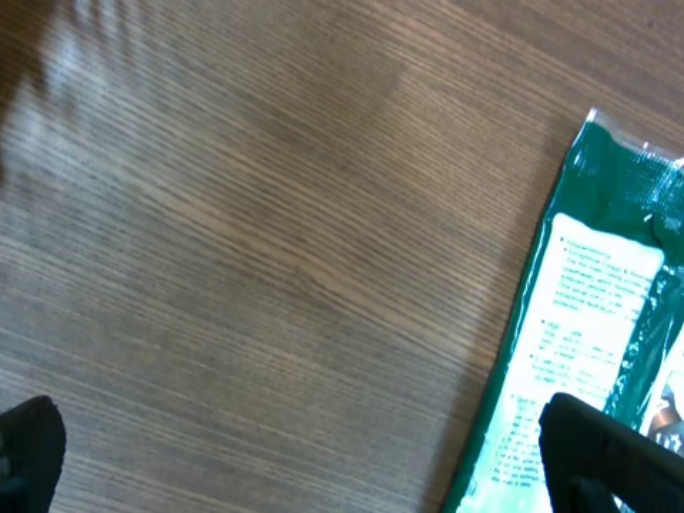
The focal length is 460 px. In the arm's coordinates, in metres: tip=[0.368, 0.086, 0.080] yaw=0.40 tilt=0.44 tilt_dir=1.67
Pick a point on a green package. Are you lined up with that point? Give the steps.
Green package: pixel (631, 335)
Going straight down, the gripper lands at: (270, 331)
Offset right in the picture ≈ 0.158 m
Offset up in the picture ≈ -0.003 m
Picture right, in the arm's axes = (cos(yaw), sin(yaw)) = (cos(0.40), sin(0.40)) = (0.921, 0.389)
Picture up, in the arm's axes = (-sin(yaw), cos(yaw)) = (-0.389, 0.921)
Move = offset right * picture right + offset up * picture up = 0.158 * (0.921, 0.389) + (-0.003) * (-0.389, 0.921) = (0.147, 0.059) m
Goal = tip + move = (0.368, 0.086) + (0.147, 0.059) = (0.515, 0.145) m
Distance to move = sqrt(0.147^2 + 0.059^2) = 0.158 m
Lined up (within 0.02 m)? 0.158 >= 0.02, so no
